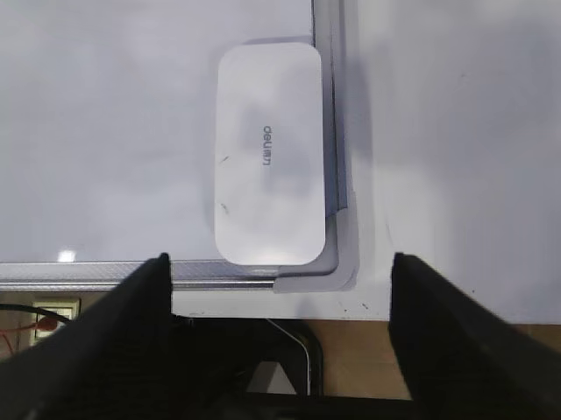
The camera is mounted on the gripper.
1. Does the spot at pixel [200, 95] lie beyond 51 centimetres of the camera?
No.
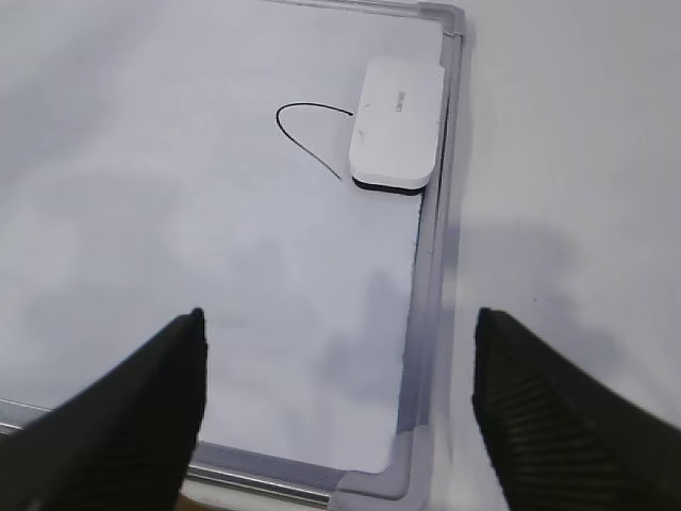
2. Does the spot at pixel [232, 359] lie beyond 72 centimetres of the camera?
No.
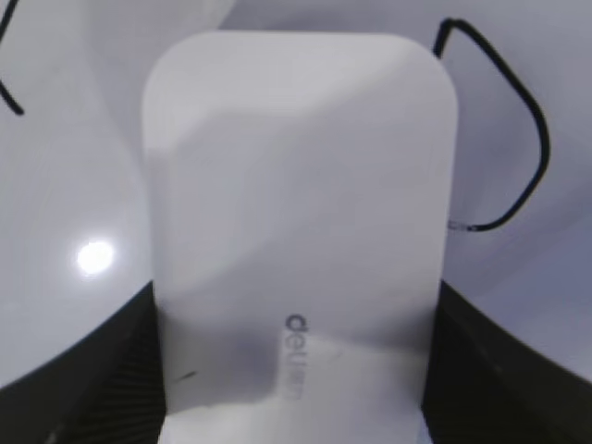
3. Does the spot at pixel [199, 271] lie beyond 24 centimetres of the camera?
No.
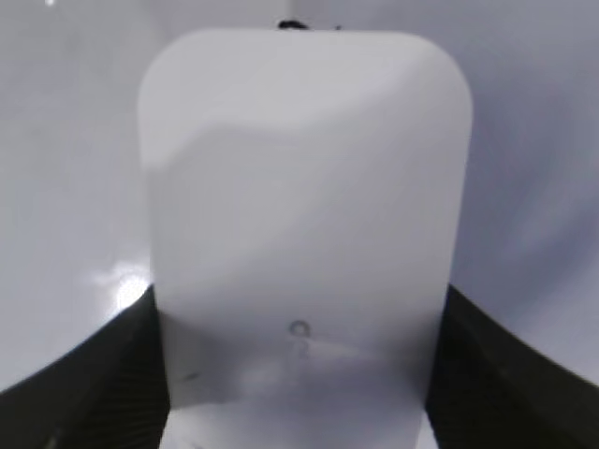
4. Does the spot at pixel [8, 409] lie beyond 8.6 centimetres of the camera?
No.
